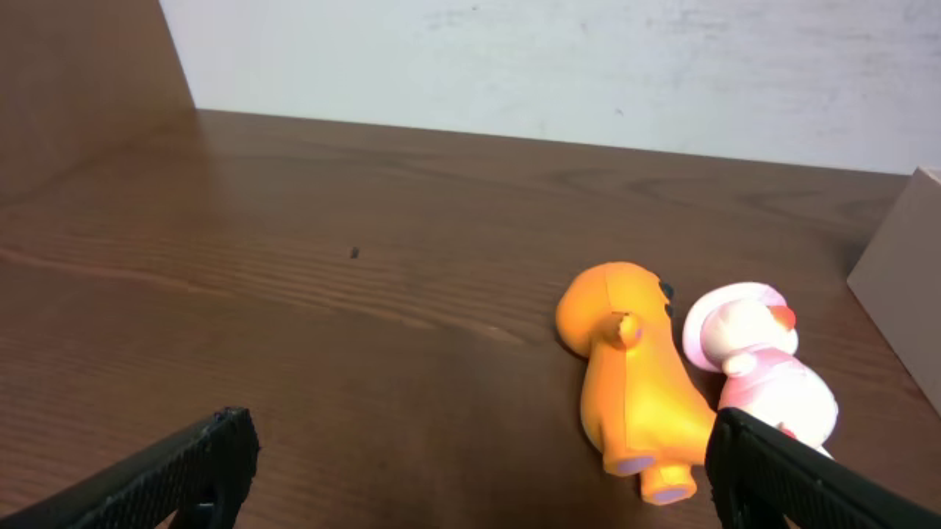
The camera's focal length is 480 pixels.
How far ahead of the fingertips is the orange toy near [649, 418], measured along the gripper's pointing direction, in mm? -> 98 millimeters.
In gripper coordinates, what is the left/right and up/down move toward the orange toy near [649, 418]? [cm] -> 8.2 centimeters right, 9.0 centimeters down.
